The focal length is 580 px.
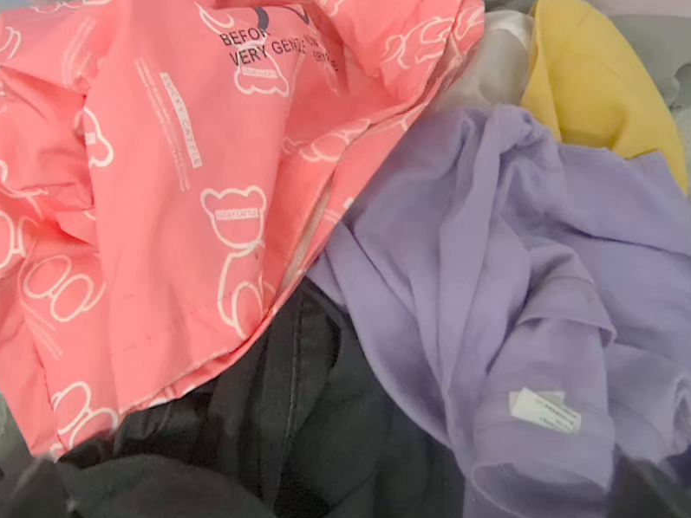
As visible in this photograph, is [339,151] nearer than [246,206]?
No

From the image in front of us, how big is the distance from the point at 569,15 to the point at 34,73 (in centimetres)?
35.2

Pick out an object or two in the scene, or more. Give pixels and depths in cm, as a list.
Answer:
- coral-pink printed garment (179,179): 24.5 cm
- cloth (593,91): 36.7 cm

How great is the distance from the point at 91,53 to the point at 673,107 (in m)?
0.429

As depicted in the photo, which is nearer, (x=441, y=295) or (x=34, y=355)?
(x=441, y=295)

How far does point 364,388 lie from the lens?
0.314m

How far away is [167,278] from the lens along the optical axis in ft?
0.805

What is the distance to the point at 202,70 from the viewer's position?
0.260 m

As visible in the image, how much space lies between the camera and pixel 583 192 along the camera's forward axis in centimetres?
33.4

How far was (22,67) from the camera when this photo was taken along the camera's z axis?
0.765 feet

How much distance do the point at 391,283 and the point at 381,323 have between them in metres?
0.019

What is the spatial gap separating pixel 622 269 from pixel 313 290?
172 mm

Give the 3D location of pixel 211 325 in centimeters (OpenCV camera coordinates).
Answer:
(-5.8, 2.5, 25.6)

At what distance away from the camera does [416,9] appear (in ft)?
1.205

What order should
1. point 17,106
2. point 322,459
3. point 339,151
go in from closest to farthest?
point 17,106 < point 339,151 < point 322,459

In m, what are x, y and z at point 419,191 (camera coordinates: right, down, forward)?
(0.038, -0.035, 0.308)

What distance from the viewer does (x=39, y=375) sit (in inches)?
12.22

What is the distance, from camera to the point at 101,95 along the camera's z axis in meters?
0.232
